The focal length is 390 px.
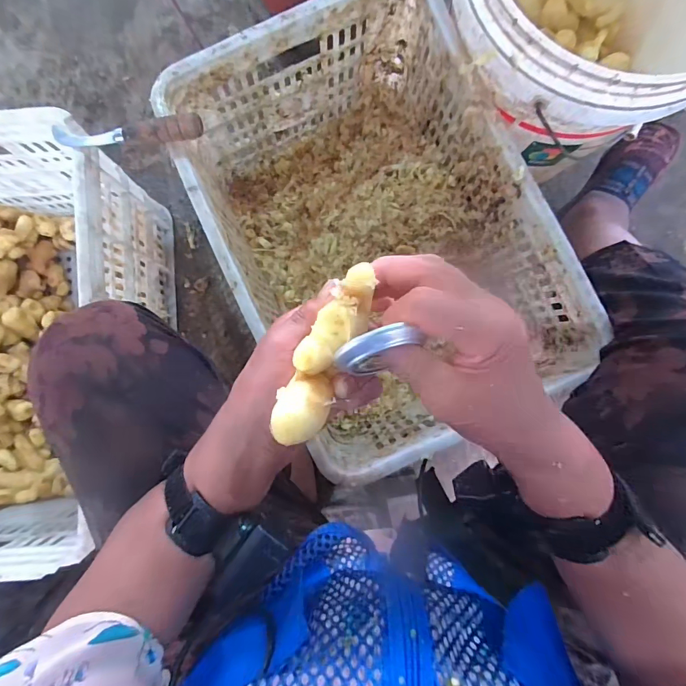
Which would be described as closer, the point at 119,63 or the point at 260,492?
the point at 260,492

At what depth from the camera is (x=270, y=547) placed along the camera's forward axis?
0.934 feet

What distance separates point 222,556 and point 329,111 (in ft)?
2.102

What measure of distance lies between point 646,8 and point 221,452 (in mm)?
741

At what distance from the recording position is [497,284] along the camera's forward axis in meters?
0.610

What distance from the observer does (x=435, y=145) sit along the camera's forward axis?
0.578 m

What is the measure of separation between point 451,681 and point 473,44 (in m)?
0.529

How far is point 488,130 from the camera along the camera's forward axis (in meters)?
0.445

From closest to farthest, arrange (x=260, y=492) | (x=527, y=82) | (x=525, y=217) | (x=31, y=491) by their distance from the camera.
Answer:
1. (x=260, y=492)
2. (x=527, y=82)
3. (x=525, y=217)
4. (x=31, y=491)

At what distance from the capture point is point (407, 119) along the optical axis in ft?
1.981

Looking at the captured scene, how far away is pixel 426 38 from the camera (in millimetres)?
469

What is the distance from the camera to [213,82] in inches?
17.97

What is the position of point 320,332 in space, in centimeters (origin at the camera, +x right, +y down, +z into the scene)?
(-1.5, -0.8, 24.9)

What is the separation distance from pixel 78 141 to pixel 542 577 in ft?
2.197

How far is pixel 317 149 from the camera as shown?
2.206 ft

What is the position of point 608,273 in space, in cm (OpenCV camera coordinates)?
(32.3, -8.7, 49.7)

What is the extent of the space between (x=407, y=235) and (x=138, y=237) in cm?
41.3

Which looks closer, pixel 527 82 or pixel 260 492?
pixel 260 492

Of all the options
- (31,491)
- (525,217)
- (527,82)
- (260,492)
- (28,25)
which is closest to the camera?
(260,492)

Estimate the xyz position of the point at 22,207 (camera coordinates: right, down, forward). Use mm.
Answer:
(-550, -233, 622)

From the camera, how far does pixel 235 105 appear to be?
0.515 m

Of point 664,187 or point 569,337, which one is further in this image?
point 664,187

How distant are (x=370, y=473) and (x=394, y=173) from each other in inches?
17.57
